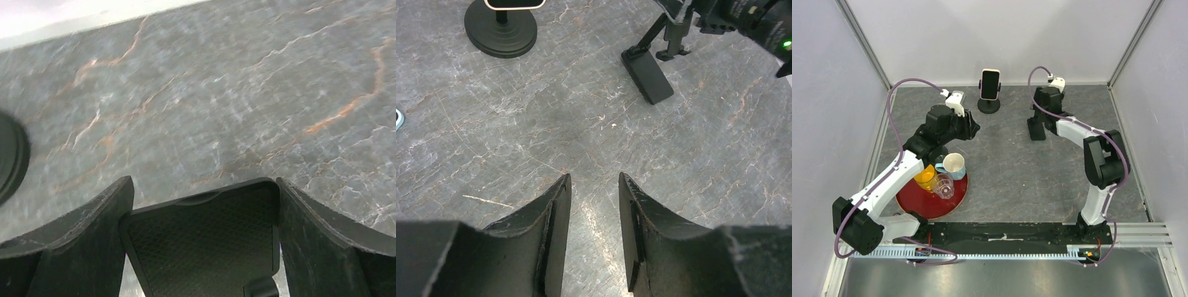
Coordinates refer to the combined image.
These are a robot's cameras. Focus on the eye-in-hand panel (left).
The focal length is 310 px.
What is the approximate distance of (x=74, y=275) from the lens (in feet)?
0.257

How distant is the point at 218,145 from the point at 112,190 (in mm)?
163

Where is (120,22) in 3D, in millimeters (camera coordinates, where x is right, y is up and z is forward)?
(-85, 139, 336)

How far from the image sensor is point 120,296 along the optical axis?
0.259m

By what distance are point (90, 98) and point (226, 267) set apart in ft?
0.780

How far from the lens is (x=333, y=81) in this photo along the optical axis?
0.276 meters

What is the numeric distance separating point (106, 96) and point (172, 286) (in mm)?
223

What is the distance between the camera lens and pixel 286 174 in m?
0.261

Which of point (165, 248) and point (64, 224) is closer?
point (64, 224)

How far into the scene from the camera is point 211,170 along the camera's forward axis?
0.898 feet

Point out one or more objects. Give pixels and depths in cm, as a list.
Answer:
- black folding stand (201,244): 13.2 cm

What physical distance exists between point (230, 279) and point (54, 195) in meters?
0.212

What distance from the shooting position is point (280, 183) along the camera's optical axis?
0.134 metres

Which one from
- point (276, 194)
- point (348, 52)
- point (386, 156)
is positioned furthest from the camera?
point (348, 52)

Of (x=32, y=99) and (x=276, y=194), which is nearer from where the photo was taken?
(x=276, y=194)

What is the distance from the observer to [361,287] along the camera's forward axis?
0.061 metres

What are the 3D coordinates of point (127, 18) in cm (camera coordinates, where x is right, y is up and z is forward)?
(-7.8, 14.5, 33.9)

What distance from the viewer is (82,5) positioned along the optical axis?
0.352 meters
